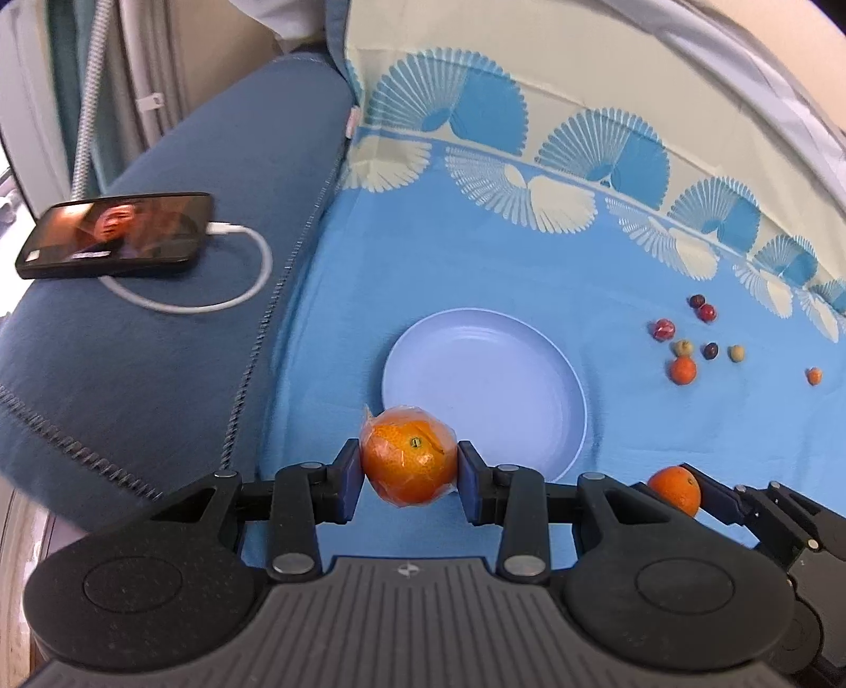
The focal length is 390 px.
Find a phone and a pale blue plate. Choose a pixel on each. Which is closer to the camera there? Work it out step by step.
Phone: pixel (117, 233), depth ~ 20.7 cm
Pale blue plate: pixel (484, 381), depth ~ 38.9 cm
Compare the depths: 20.7 < 38.9
Closer to the camera: phone
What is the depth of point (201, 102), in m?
0.73
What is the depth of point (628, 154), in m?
0.57
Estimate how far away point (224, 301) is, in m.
0.25
